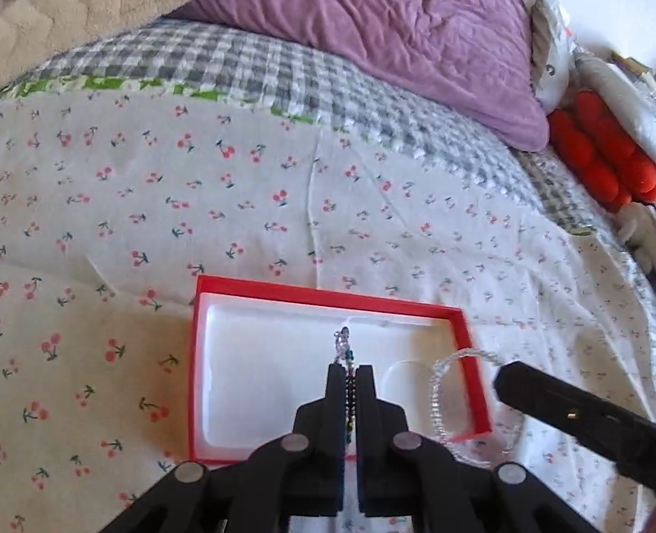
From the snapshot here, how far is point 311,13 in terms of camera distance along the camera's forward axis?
407mm

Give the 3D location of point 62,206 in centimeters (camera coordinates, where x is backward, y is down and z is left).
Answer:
(-18.6, -4.6, 19.1)

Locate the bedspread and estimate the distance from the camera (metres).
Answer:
(59,330), 0.157 metres

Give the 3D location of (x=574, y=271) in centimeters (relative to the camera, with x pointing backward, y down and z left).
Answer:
(-42.1, 0.1, -37.5)

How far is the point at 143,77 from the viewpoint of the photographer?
0.844ft

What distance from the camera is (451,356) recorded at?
21.0 centimetres

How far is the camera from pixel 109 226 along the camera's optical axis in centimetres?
19.5

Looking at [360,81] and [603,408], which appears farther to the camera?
[360,81]

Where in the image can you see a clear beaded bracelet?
(437,396)

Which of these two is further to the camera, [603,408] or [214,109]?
[214,109]

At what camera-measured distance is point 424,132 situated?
402mm

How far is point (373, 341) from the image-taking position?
0.684 ft

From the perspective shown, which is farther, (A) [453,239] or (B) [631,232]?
(B) [631,232]

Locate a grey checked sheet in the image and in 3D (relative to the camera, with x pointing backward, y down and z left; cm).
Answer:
(252, 75), at (-31.1, -20.0, 8.1)

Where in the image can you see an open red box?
(275, 362)

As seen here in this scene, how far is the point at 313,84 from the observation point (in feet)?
1.135

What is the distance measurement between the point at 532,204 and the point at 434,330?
37.1 cm

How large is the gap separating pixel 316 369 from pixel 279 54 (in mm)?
371

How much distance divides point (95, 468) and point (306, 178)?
279 mm

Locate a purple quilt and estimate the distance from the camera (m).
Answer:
(390, 20), 0.453 m

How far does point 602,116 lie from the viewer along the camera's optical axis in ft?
1.965

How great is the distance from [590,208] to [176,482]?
845 mm
